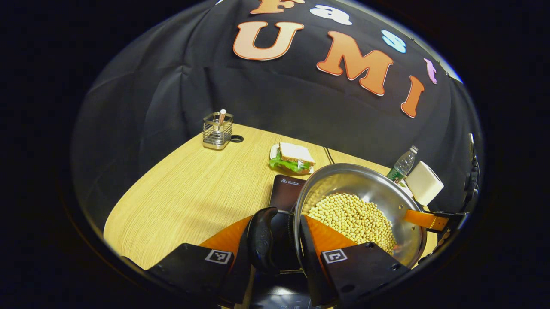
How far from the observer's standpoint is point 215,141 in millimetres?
413

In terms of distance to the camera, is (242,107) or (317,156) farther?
(242,107)

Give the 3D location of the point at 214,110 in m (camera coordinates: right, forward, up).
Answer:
(-0.328, 0.659, 0.285)

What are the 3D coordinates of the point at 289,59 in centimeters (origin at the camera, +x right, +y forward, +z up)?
(6.4, 46.3, 49.4)

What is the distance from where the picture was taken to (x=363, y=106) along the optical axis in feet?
1.714

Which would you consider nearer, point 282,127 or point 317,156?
point 317,156

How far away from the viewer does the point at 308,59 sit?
450 millimetres

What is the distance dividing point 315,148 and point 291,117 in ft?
0.645

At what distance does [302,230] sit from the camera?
0.095 metres

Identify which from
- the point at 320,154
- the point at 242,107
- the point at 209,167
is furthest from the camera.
the point at 242,107

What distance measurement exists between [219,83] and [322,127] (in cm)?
57.9

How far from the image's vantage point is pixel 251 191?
0.309 meters

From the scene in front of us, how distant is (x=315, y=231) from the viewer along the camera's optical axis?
0.093m

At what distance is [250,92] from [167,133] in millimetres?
480

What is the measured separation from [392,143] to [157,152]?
129.2 cm

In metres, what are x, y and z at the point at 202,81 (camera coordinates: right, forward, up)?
(-0.390, 0.561, 0.458)

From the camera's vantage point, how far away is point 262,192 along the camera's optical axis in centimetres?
31.3

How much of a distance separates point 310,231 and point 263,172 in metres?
0.297

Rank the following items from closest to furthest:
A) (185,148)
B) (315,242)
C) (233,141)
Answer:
(315,242) → (185,148) → (233,141)

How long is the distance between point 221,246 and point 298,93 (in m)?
0.637

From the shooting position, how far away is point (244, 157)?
0.422 meters

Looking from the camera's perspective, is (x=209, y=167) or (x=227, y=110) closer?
(x=209, y=167)

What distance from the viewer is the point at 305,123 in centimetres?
62.8
